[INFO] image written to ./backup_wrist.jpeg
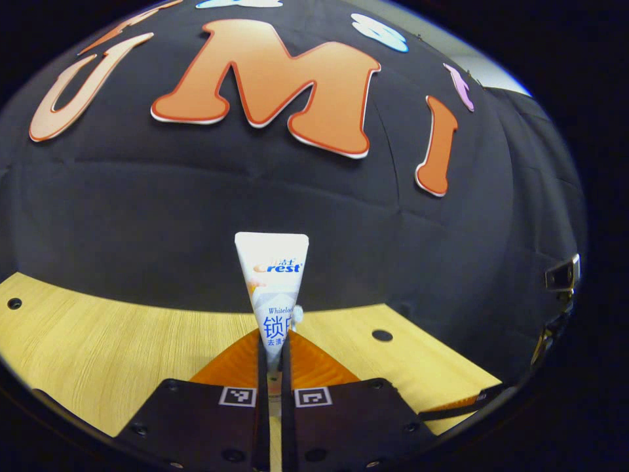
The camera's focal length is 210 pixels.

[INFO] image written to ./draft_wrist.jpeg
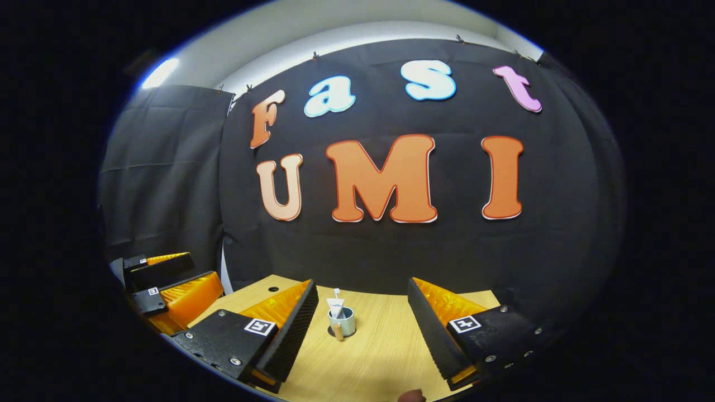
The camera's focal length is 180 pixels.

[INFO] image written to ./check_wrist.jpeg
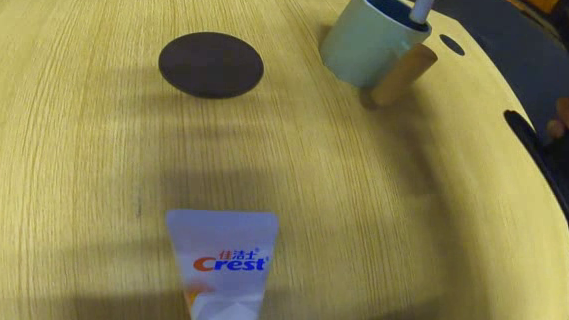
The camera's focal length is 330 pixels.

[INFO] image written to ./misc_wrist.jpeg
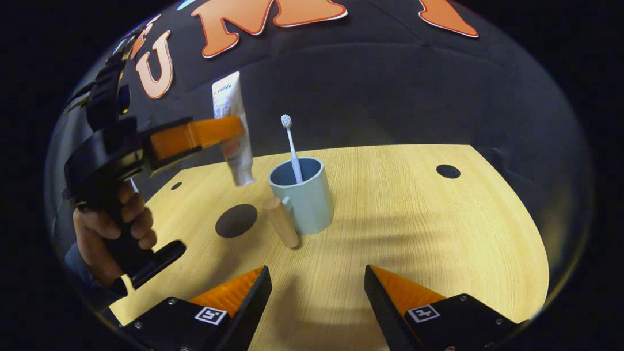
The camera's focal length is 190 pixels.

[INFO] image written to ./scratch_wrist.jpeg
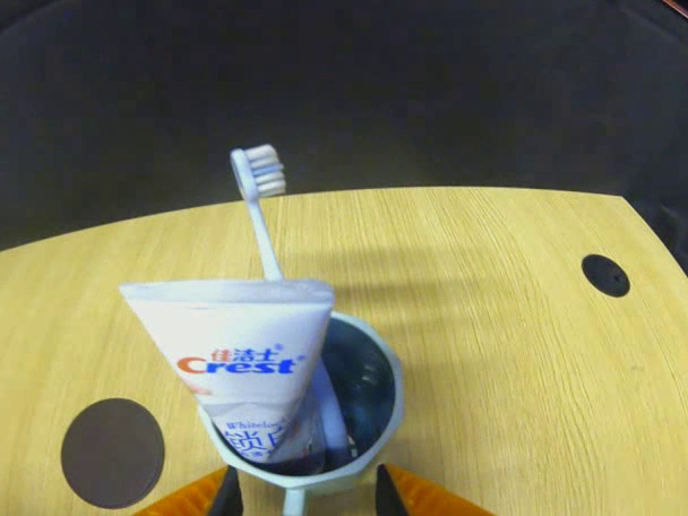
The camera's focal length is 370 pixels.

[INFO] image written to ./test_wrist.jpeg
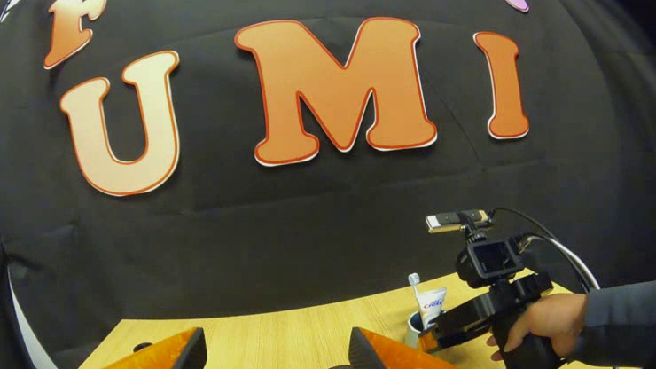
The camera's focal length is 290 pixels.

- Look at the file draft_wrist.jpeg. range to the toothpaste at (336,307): 0.39 m.
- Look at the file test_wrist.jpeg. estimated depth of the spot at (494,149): 0.65 m.
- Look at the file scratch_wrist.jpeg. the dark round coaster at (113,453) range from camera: 0.17 m.
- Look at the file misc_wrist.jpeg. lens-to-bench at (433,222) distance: 0.23 m.
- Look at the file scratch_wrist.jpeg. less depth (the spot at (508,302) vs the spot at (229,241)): The spot at (508,302).
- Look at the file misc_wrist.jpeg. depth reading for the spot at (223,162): 0.59 m.
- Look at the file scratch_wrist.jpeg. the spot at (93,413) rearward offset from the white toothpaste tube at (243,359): 0.12 m.
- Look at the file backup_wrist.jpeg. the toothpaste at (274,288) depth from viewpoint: 0.10 m.
